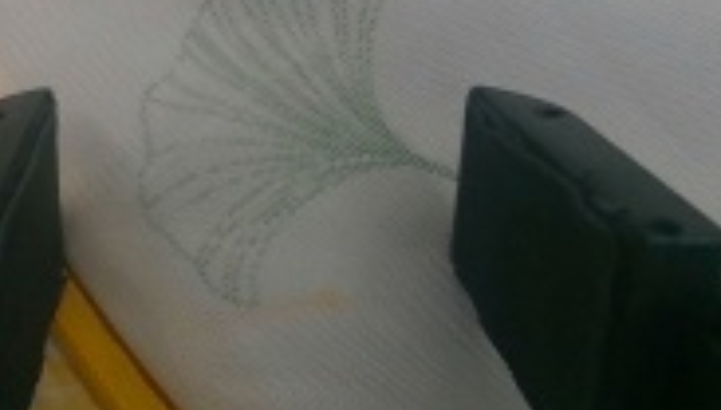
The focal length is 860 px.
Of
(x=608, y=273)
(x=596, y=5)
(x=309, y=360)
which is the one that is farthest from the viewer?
(x=596, y=5)

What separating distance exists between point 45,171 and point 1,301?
20 mm

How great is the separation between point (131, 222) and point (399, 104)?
44 mm

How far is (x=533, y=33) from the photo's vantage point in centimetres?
15.3

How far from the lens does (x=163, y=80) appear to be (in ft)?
0.409

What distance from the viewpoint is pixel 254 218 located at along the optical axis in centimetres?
11.6

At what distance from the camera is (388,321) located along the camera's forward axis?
110mm

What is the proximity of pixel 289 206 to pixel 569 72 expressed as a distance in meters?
0.060

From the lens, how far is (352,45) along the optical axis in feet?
0.453

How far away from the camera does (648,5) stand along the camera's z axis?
16.2 cm

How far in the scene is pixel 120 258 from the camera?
0.362 feet

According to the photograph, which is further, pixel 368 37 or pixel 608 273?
pixel 368 37

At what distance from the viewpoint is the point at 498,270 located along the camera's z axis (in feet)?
0.314

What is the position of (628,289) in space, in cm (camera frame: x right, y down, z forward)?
(2.1, 0.6, 7.5)

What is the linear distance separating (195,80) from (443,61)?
4.0 centimetres

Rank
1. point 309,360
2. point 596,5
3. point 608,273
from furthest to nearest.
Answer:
point 596,5 > point 309,360 > point 608,273

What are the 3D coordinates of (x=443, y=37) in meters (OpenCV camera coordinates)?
(0.013, -0.028, 0.144)

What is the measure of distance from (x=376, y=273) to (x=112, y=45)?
2.11 inches

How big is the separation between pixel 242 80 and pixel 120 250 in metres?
0.032

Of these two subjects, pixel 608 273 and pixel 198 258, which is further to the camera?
pixel 198 258

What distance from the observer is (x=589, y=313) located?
79mm

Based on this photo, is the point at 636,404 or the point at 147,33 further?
the point at 147,33

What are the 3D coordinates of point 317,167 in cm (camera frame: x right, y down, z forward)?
(-0.6, -0.5, 12.2)
